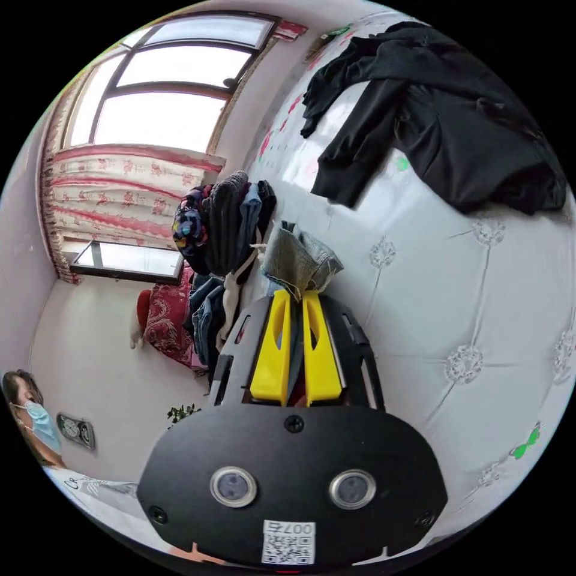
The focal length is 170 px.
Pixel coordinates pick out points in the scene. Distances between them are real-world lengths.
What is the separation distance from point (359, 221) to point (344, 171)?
0.11 metres

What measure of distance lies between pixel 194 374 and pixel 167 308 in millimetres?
837

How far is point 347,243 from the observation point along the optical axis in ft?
0.89

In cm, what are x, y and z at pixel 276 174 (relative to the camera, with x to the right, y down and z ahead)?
(-5.2, -55.0, 66.5)

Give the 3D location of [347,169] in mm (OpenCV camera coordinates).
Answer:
(112, -230, 252)

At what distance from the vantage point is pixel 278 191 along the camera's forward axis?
603mm

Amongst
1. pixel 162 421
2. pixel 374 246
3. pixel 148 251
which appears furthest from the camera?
pixel 148 251

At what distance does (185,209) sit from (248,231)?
291 mm

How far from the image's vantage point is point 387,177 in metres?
0.20

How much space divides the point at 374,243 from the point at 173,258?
244.6cm

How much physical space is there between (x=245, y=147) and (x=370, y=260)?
75.36 inches

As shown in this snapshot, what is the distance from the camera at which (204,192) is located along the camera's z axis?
63.6cm

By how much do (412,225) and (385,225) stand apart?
42 mm

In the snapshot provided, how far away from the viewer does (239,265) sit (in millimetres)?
761

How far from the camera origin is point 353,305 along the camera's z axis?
0.796 ft

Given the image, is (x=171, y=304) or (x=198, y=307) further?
(x=171, y=304)

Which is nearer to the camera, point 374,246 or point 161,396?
point 374,246

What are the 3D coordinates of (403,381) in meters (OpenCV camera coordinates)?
(0.139, 0.105, 0.156)

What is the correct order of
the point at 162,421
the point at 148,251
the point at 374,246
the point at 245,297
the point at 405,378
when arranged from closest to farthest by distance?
1. the point at 405,378
2. the point at 374,246
3. the point at 245,297
4. the point at 162,421
5. the point at 148,251

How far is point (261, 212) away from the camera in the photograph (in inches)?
24.08

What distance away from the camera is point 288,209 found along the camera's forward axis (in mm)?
496

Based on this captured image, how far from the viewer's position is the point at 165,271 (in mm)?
1799

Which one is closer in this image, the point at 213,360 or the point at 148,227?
the point at 213,360
